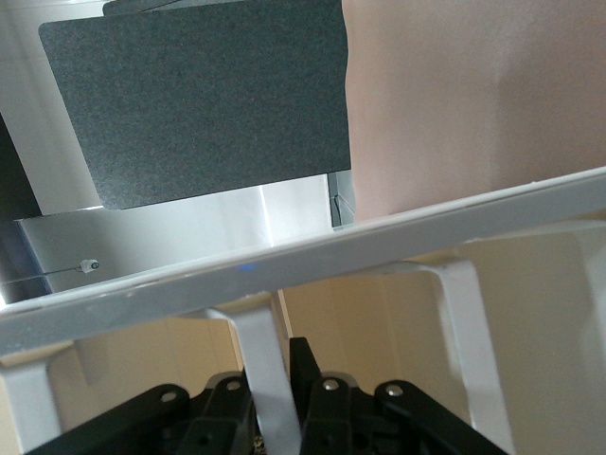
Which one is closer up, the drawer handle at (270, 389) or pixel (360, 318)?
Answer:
That's the drawer handle at (270, 389).
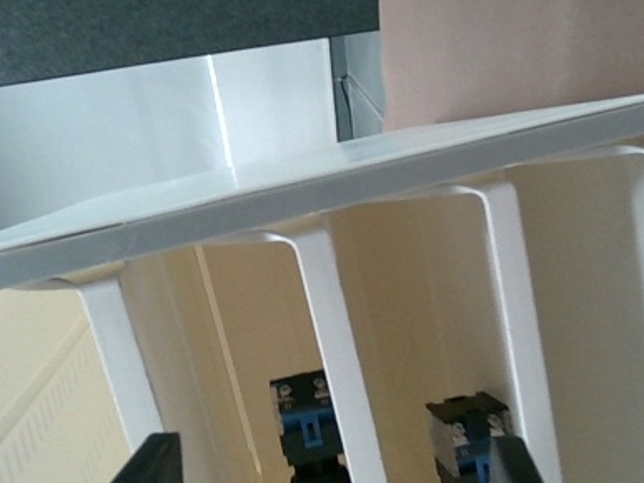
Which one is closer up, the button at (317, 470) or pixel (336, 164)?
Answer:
That's pixel (336, 164).
